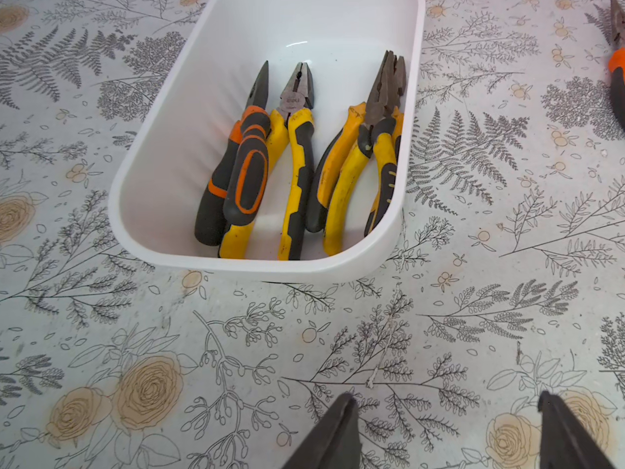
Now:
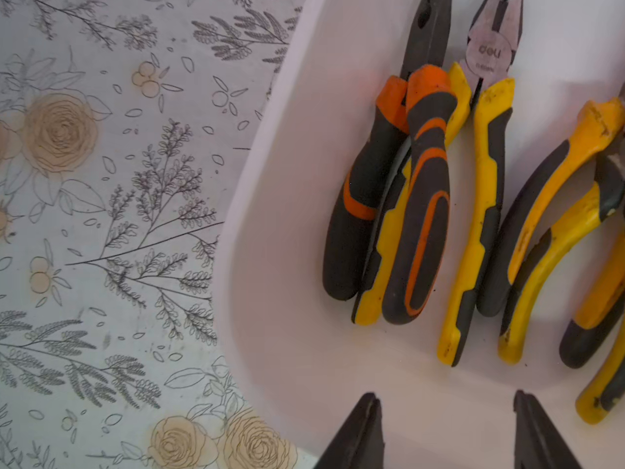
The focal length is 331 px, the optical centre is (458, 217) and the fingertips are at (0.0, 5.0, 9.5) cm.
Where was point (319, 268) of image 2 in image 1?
[193, 229]
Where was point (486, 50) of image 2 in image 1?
[291, 100]
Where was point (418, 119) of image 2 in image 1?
[245, 128]
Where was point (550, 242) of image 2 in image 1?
[340, 174]
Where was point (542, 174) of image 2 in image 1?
[331, 145]
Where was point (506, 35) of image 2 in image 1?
[301, 92]
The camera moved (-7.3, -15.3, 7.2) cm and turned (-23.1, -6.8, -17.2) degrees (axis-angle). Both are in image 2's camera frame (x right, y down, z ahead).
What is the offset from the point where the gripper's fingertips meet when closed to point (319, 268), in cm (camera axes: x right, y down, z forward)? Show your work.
Match in image 1: (193, 229)
Lens distortion: small
Corrected for the turn = (193, 229) rotated by (23.1, 6.8, 17.2) degrees = (255, 18)
Shift in y = 18 - 268 = -250 px
Pixels from centre = 18 - 217 = -199 px
Depth = (focal length * move down - pixels from centre * move ahead) / shift = (331 * (-15.3) - (-199) * 7.2) / (-250) = (-5064.3 - (-1432.8)) / (-250) = -3631.5 / (-250) = 14.5 cm
Right of the camera = (x - centre x) * depth / focal length = (319 - 458) * 14.5 / 331 = -6.1 cm
Down from the camera = (y - centre y) * depth / focal length = (268 - 217) * 14.5 / 331 = 2.2 cm
Offset = (right, down, depth) - fingertips = (-6.1, 2.2, 14.5) - (0.0, 5.0, 9.5) = (-6.1, -2.8, 5.0) cm
Would the fingertips close on that exact spot? no
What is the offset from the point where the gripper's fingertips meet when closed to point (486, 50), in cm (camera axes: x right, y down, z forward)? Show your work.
Match in image 1: (291, 100)
Lens distortion: small
Corrected for the turn = (291, 100) rotated by (23.1, 6.8, 17.2) degrees = (370, -129)
Shift in y = -129 - 50 = -179 px
Pixels from centre = -129 - 217 = -346 px
Depth = (focal length * move down - pixels from centre * move ahead) / shift = (331 * (-15.3) - (-346) * 7.2) / (-179) = (-5064.3 - (-2491.2)) / (-179) = -2573.1 / (-179) = 14.4 cm
Right of the camera: about 1.3 cm
Down from the camera: about -6.8 cm
Offset = (right, down, depth) - fingertips = (1.3, -6.8, 14.4) - (0.0, 5.0, 9.5) = (1.3, -11.8, 4.9) cm
Would the fingertips close on that exact spot? no
